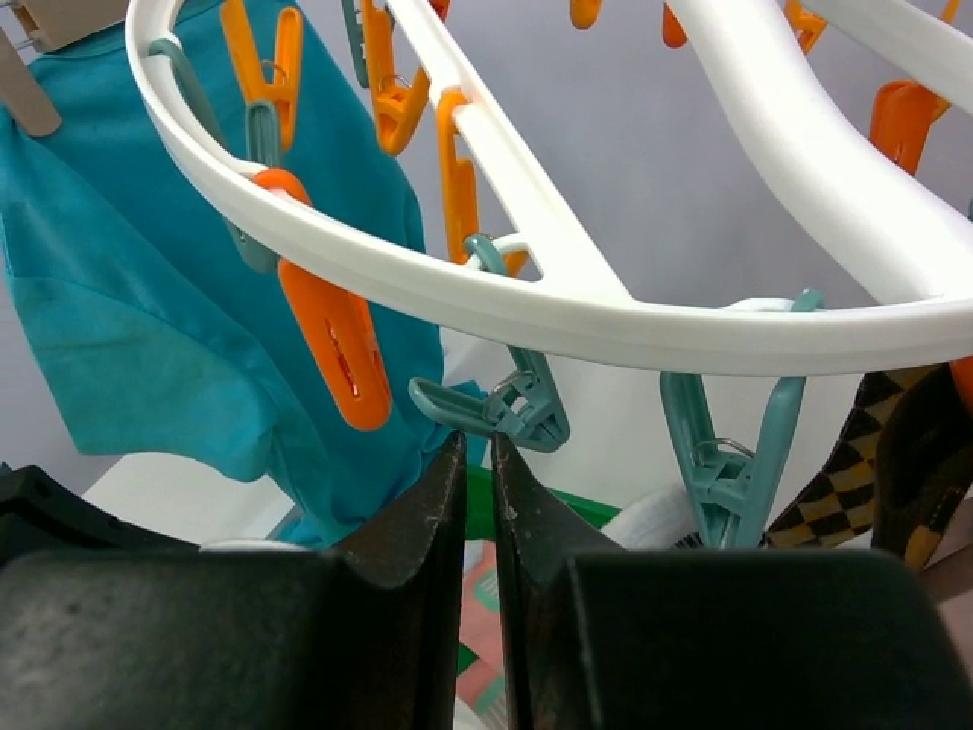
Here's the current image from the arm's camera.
Sideways distance, fingertips to the teal garment seen at (171, 350)? I need it in centimetres. A rough figure will do. Digits only. Use signs: + is right.
-18
how far ahead along the gripper direction is the teal garment seen at (171, 350)
I need it in centimetres. A rough figure will do. Digits only.
15
What's the lateral misalignment of the teal clip seen at (732, 485) relative to the jaws? I need it in centimetres. A rough figure will do. Digits only. Count right as positive.
+6
